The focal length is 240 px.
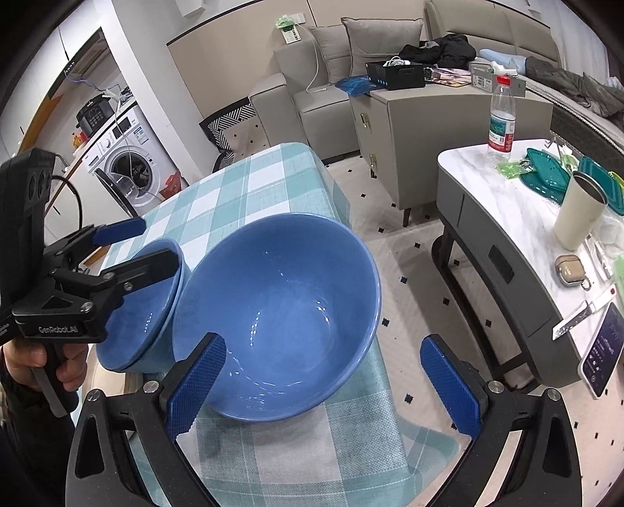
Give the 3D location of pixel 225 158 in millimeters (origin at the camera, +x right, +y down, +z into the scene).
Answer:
(-765, -873, 1622)

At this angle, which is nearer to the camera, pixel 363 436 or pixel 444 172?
pixel 363 436

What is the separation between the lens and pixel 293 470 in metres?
0.151

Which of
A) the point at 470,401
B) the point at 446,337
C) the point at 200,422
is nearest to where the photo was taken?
the point at 470,401

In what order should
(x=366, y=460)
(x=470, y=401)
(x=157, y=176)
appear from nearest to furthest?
(x=470, y=401), (x=366, y=460), (x=157, y=176)

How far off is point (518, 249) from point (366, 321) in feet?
1.112

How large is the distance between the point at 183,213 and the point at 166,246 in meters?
0.281

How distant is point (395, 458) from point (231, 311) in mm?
194

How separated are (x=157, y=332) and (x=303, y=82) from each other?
1668 millimetres

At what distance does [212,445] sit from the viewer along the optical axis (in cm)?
17.4

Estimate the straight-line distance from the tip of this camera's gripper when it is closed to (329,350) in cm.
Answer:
6.4

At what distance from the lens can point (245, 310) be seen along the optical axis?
0.219 m

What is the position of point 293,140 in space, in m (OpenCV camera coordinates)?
(-0.144, -0.634, 1.052)

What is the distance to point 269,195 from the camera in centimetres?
38.7

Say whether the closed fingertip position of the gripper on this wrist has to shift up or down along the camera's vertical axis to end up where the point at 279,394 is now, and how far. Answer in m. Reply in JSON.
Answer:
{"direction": "down", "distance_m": 0.058}

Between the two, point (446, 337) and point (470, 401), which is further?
point (446, 337)

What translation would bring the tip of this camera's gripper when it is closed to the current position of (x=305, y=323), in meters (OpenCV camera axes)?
(-0.017, 0.011, 0.080)

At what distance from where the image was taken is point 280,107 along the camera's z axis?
89.0 centimetres

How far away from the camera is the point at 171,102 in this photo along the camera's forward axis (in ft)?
3.200

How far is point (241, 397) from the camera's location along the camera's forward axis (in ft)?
0.479

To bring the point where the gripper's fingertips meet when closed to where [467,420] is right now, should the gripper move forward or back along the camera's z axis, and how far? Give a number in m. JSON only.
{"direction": "back", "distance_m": 0.070}

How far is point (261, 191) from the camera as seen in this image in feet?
1.319

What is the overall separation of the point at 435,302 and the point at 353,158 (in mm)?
890

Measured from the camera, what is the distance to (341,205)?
1.508ft

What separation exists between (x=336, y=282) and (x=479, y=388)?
141mm

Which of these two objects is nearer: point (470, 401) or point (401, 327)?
point (470, 401)

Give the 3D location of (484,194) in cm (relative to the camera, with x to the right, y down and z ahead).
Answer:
(31.6, -14.8, 37.5)
